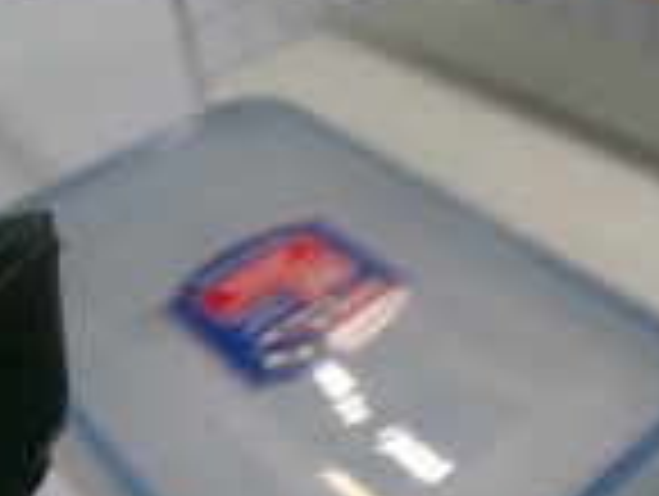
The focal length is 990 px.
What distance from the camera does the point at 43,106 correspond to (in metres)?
0.488

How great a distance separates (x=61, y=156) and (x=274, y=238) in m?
0.210

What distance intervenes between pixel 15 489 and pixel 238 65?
1.313ft

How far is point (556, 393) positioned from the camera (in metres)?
0.218

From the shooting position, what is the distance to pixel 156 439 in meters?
0.223

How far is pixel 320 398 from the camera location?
224 mm

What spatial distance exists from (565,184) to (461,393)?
168 mm

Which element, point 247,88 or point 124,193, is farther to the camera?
point 247,88

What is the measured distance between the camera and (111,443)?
225 mm

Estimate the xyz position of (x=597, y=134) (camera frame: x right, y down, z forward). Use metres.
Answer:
(0.107, -0.046, 0.391)

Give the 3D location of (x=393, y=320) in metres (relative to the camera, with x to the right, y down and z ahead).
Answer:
(0.016, 0.017, 0.240)

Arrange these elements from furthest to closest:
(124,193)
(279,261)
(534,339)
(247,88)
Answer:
(247,88) → (124,193) → (279,261) → (534,339)

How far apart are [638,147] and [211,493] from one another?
0.242 m

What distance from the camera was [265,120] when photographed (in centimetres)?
32.5

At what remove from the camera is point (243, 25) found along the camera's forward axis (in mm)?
526

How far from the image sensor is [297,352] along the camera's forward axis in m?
0.236

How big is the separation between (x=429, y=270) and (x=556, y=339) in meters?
0.039

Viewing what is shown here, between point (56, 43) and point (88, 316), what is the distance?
0.322 metres

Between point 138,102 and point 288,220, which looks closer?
point 288,220

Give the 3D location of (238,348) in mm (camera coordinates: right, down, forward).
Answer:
(-22, 24, 239)

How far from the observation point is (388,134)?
1.345ft

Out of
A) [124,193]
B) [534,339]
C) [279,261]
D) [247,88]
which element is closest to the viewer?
[534,339]

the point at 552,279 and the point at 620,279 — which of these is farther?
the point at 620,279
